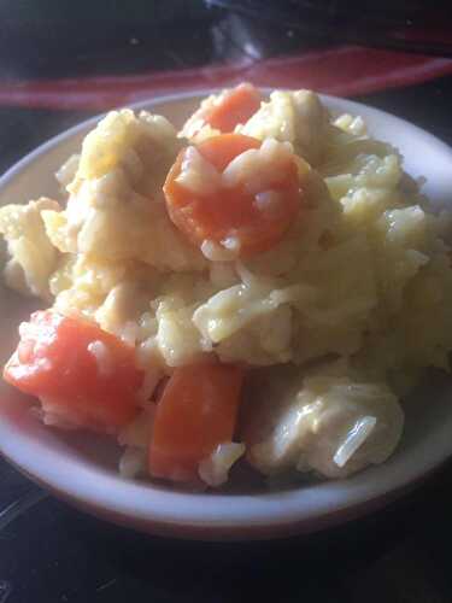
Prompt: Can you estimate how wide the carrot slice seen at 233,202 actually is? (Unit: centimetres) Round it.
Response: 3

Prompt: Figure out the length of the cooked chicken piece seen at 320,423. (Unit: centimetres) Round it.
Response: 3

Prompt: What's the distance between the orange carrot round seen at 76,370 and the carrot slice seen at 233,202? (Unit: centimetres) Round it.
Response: 5

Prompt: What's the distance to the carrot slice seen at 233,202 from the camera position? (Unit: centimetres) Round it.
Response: 28

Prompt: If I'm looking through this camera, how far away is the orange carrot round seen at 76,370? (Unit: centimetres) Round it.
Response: 28

